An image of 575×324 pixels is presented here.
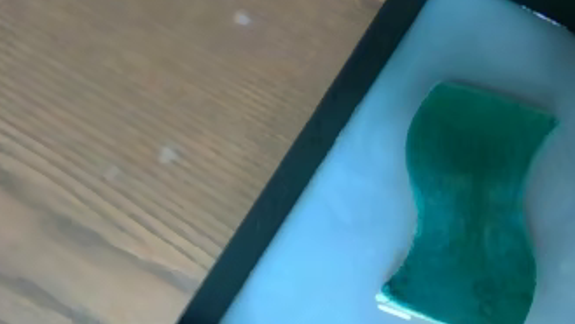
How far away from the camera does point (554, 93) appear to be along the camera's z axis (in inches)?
11.34

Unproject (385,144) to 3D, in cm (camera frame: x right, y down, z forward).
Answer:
(5.3, -0.9, 30.3)

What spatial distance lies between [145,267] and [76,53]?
0.138 meters

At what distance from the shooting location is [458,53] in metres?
0.304

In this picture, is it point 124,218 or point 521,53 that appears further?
point 124,218

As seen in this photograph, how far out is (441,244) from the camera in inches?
10.28

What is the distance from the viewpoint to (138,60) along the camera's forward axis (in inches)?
13.79

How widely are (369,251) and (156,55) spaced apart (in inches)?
6.74

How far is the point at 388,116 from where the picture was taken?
1.003 ft

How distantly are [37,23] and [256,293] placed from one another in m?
0.218

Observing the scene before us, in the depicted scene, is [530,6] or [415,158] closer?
[415,158]

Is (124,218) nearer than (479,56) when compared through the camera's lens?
No

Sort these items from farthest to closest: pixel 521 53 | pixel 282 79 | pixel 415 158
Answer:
pixel 282 79, pixel 521 53, pixel 415 158

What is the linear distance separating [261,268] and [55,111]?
6.27 inches

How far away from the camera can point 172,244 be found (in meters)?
0.321

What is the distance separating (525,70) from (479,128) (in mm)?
56

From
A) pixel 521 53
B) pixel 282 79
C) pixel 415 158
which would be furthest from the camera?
pixel 282 79

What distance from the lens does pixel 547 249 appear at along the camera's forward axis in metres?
0.273

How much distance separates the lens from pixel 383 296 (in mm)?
262

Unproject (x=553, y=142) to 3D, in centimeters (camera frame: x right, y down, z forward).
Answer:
(13.9, -1.0, 28.3)

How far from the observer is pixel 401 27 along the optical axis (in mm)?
304

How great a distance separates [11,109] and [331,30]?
0.198 meters

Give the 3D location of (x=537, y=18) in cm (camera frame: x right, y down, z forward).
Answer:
(13.7, -7.9, 29.8)
